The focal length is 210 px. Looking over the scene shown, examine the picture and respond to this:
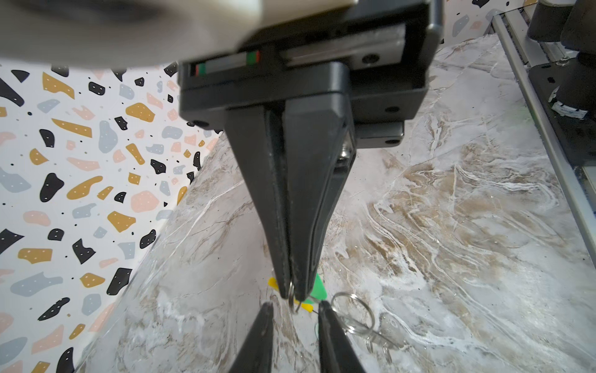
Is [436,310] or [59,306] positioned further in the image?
[59,306]

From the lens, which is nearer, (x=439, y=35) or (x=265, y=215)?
(x=439, y=35)

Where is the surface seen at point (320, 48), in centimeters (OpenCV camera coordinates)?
(0.9, -4.8, 7.2)

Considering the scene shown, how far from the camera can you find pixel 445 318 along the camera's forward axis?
0.228 m

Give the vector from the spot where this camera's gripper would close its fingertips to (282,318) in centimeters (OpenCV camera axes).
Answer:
(-1.6, 11.0, 20.1)

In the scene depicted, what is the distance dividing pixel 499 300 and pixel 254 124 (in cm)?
30.0

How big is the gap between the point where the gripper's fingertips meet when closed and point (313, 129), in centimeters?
7.6

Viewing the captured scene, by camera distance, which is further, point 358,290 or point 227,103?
point 358,290

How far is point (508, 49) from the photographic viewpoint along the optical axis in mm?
402

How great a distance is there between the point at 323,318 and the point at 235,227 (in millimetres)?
373

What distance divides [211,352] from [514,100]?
1.976 ft

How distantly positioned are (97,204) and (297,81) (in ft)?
1.874

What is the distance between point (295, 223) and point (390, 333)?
0.237 meters

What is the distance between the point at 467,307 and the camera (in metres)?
0.226

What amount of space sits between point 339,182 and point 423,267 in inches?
8.78

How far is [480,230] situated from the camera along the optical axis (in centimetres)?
26.0

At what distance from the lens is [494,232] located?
253 mm

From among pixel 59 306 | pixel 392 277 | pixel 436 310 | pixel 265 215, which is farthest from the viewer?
pixel 59 306

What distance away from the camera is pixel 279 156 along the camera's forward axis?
82mm

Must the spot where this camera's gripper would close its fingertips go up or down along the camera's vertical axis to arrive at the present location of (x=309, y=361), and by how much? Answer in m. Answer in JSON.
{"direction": "down", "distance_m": 0.137}

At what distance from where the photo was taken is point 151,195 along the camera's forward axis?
0.543 meters

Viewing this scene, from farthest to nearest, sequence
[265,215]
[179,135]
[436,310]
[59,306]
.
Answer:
[179,135] → [59,306] → [436,310] → [265,215]

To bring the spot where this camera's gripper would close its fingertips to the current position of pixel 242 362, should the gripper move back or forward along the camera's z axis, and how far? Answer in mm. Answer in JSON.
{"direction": "back", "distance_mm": 31}

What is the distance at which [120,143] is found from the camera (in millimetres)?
484

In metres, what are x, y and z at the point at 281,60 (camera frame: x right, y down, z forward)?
(-0.004, -0.045, 0.074)

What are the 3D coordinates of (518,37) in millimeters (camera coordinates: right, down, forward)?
(443, -295, 411)

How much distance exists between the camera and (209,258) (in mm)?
412
